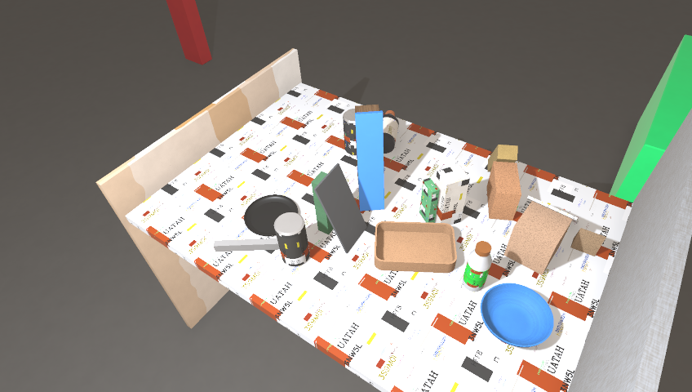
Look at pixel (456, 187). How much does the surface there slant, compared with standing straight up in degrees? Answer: 0
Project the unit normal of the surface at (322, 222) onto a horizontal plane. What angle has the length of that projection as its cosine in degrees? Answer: 0
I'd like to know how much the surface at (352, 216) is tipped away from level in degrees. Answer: 69
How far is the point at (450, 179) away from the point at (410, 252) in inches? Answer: 8
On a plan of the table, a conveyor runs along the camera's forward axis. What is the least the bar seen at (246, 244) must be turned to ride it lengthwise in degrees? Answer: 88
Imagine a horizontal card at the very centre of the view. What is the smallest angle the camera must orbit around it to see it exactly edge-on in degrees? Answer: 46
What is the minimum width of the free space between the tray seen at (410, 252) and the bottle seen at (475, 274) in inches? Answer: 1
